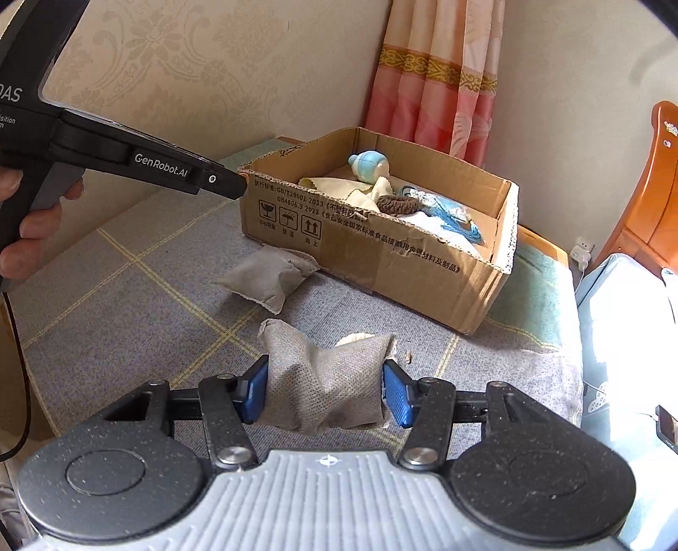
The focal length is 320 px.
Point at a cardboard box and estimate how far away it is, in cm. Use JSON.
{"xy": [380, 253], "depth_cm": 24.9}
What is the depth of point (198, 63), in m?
0.338
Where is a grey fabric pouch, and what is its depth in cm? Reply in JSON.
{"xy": [269, 274], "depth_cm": 24.9}
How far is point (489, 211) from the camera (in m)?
0.403
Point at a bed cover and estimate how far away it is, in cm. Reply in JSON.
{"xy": [128, 308], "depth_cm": 24.2}
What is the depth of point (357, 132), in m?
0.433
